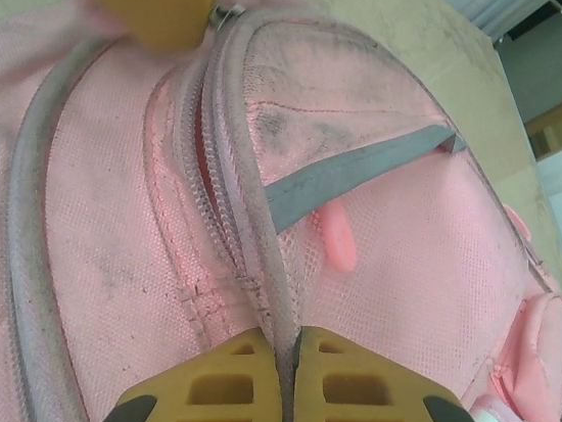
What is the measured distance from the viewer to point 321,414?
59 mm

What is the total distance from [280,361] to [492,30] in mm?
781

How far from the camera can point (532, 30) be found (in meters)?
2.21

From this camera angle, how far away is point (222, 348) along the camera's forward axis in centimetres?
8.2

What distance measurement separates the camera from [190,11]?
0.312 feet

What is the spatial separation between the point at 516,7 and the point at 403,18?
0.30 m

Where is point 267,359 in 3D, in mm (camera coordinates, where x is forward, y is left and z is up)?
(76, 3, -28)

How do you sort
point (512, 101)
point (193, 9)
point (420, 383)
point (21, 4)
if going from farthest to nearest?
point (512, 101), point (21, 4), point (193, 9), point (420, 383)

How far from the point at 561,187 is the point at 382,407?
66.3 centimetres

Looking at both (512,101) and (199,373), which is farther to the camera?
(512,101)

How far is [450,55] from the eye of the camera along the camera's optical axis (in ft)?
1.71

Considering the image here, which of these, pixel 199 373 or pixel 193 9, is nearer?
pixel 199 373

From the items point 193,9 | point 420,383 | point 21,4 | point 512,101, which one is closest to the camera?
point 420,383

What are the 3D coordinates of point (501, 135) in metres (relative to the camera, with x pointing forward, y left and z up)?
(0.508, -0.283, 0.097)

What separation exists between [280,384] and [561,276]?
0.48 m

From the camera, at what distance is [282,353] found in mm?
79

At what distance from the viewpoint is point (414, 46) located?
0.47 meters

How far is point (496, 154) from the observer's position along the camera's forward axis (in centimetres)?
47.3

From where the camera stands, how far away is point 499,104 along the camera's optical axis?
549 millimetres

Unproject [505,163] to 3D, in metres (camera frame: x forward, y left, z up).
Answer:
(0.477, -0.270, 0.057)
